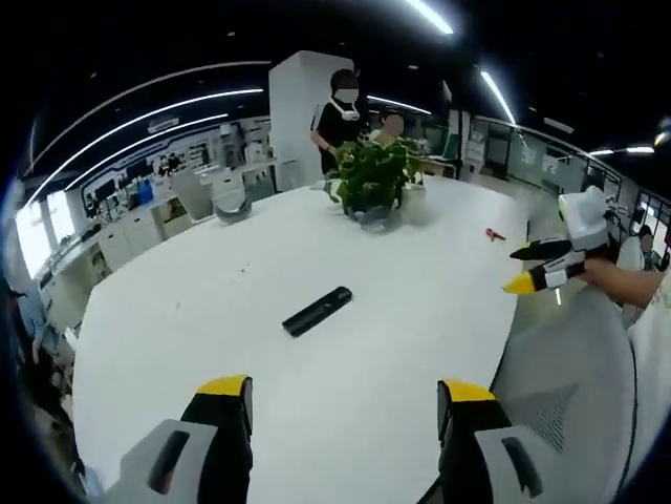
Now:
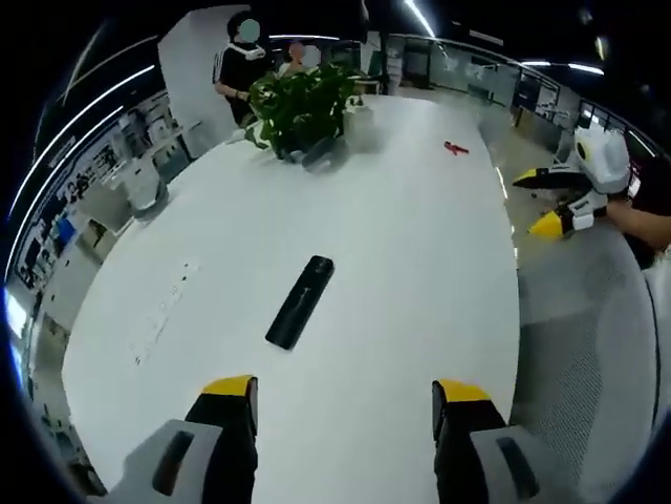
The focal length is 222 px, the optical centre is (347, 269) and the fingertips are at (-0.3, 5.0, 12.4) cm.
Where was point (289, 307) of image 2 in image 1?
[308, 311]
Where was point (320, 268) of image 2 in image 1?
[342, 295]
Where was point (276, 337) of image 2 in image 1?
[290, 325]
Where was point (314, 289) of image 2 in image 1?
[332, 306]
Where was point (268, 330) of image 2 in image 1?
[287, 319]
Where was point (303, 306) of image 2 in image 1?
[320, 314]
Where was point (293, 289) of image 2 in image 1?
[316, 301]
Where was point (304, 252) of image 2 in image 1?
[336, 282]
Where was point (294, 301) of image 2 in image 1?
[313, 309]
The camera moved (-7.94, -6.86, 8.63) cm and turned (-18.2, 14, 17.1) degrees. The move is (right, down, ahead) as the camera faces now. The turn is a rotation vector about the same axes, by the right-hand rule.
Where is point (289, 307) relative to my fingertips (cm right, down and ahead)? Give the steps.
In image 1: (308, 311)
Lens distortion: small
With the camera's turn undone = (308, 311) rotated by (18.2, -14, -17.1) degrees = (255, 260)
Disparity in y = 260 − 307 = -47 px
Pixels from centre = 260 − 269 = -9 px
Depth = (focal length × move down − pixels from centre × move ahead) ÷ disparity = (222 × (-6.86) − (-9) × 8.63) ÷ (-47) = (-1522.92 − (-77.67)) ÷ (-47) = -1445.25 ÷ (-47) = 30.8 cm
Right of the camera ≈ -8.4 cm
Down from the camera ≈ 5.3 cm
Offset = (right, down, depth) − fingertips = (-8.4, 5.3, 30.8) − (-0.3, 5.0, 12.4) = (-8.1, 0.3, 18.4) cm
Would the fingertips close on that exact spot? no
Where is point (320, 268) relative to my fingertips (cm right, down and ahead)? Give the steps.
In image 1: (342, 295)
Lens distortion: small
With the camera's turn undone = (342, 295) rotated by (18.2, -14, -17.1) degrees = (284, 233)
Disparity in x = 284 − 320 = -36 px
Pixels from centre = 284 − 347 = -63 px
Depth = (focal length × move right − pixels from centre × move ahead) ÷ disparity = (222 × (-7.94) − (-63) × 8.63) ÷ (-36) = (-1762.68 − (-543.69)) ÷ (-36) = -1218.99 ÷ (-36) = 33.9 cm
Right of the camera = (x − centre x) × depth ÷ focal length = (320 − 347) × 33.9 ÷ 222 = -4.1 cm
Down from the camera = (y − centre y) × depth ÷ focal length = (268 − 269) × 33.9 ÷ 222 = -0.2 cm
Offset = (right, down, depth) − fingertips = (-4.1, -0.2, 33.9) − (-0.3, 5.0, 12.4) = (-3.8, -5.2, 21.5) cm
Would the fingertips close on that exact spot? no
